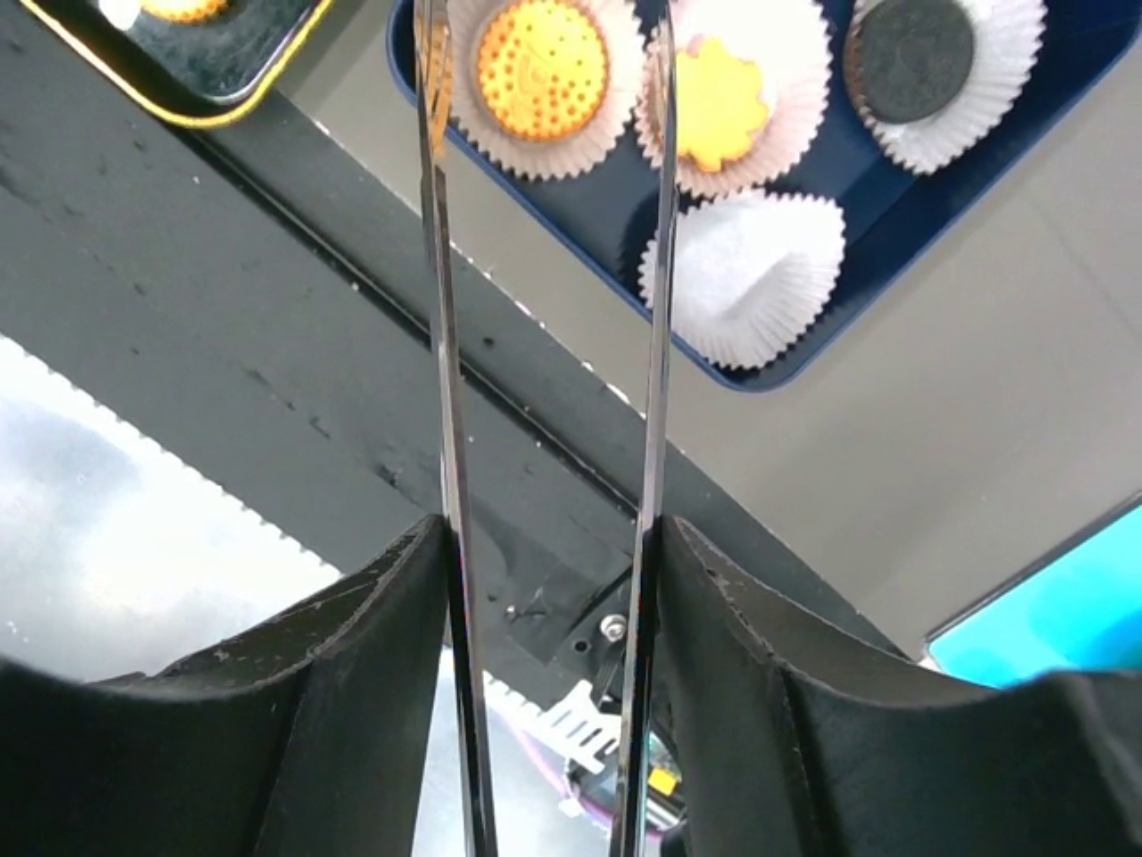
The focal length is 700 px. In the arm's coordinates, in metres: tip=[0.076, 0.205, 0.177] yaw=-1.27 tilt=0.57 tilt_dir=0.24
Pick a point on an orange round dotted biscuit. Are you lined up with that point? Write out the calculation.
Orange round dotted biscuit: pixel (541, 66)
Going straight down, the gripper lands at: (543, 357)
Offset right in the image ≈ -0.001 m
Offset up in the image ≈ 0.116 m
Image right, in the arm's axes = (cos(yaw), sin(yaw)) = (cos(-1.27), sin(-1.27)) = (0.296, -0.955)
Image up, in the arm's axes = (-sin(yaw), cos(yaw)) = (0.955, 0.296)
Move = offset right · image right + offset up · image up = -0.001 · (0.296, -0.955) + 0.116 · (0.955, 0.296) = (0.110, 0.035) m
Goal = tip + move = (0.076, 0.205) + (0.110, 0.035) = (0.186, 0.240) m
Length of the move = √(0.110² + 0.035²) = 0.115 m
Lined up (within 0.02 m)? 0.115 ≥ 0.02, so no
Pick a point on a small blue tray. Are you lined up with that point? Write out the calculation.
Small blue tray: pixel (600, 213)
Going straight down, the gripper lands at: (543, 357)
Offset right in the image ≈ 0.024 m
Offset up in the image ≈ 0.064 m
Image right, in the arm's axes = (cos(yaw), sin(yaw)) = (cos(-1.27), sin(-1.27)) = (0.296, -0.955)
Image up, in the arm's axes = (-sin(yaw), cos(yaw)) = (0.955, 0.296)
Move = offset right · image right + offset up · image up = 0.024 · (0.296, -0.955) + 0.064 · (0.955, 0.296) = (0.068, -0.004) m
Goal = tip + move = (0.076, 0.205) + (0.068, -0.004) = (0.144, 0.201) m
Length of the move = √(0.068² + (-0.004)²) = 0.068 m
Lined up (within 0.02 m)? 0.068 ≥ 0.02, so no
